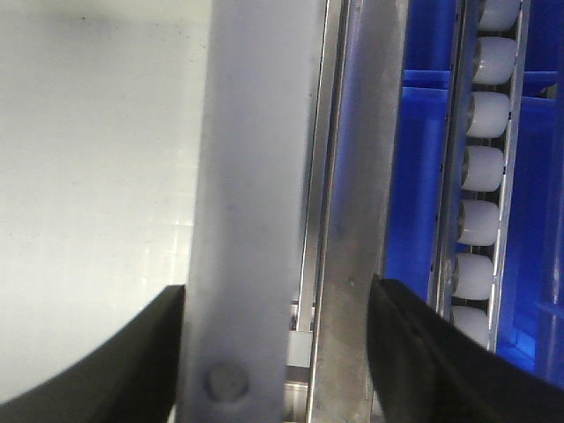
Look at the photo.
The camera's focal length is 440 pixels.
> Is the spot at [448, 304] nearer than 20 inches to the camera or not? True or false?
True.
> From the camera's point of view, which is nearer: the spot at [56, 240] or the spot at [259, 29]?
The spot at [259, 29] is nearer.
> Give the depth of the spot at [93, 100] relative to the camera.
The depth is 11.1 inches.
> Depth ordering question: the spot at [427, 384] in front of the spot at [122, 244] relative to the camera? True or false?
True.
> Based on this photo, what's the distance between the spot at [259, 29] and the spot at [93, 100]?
I get 9.2 inches.
